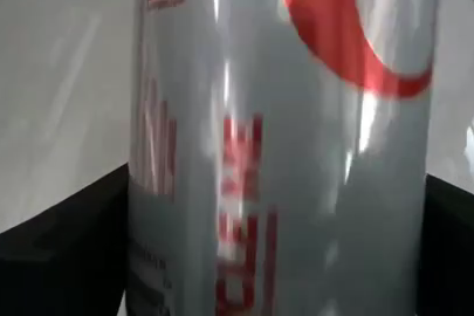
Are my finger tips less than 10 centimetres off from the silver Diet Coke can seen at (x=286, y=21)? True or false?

True

